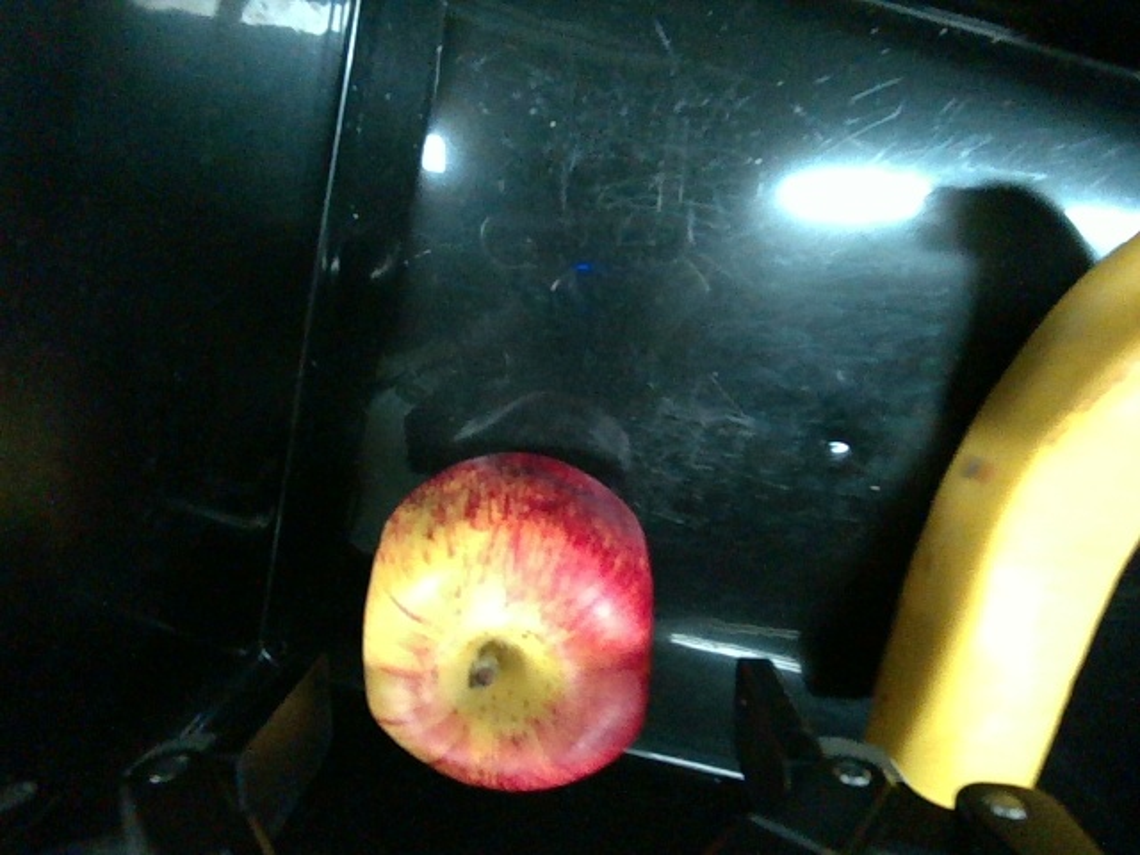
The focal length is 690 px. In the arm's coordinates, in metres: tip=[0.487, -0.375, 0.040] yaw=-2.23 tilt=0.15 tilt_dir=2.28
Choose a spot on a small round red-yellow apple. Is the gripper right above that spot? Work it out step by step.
Small round red-yellow apple: at (508, 617)
Spot straight below the gripper: (532, 696)
Offset right in the picture ≈ -0.002 m
Offset up in the picture ≈ 0.032 m
Picture right, in the arm's axes = (cos(yaw), sin(yaw)) = (cos(-2.23), sin(-2.23)) = (-0.612, -0.790)
Picture up, in the arm's axes = (-sin(yaw), cos(yaw)) = (0.790, -0.612)
Move = offset right × picture right + offset up × picture up = -0.002 × (-0.612, -0.790) + 0.032 × (0.790, -0.612) = (0.027, -0.018) m
New position = tip + move = (0.487, -0.375) + (0.027, -0.018) = (0.514, -0.393) m
Length of the move = √(0.027² + (-0.018)²) = 0.032 m
Lined up (within 0.02 m)? 0.032 ≥ 0.02, so no
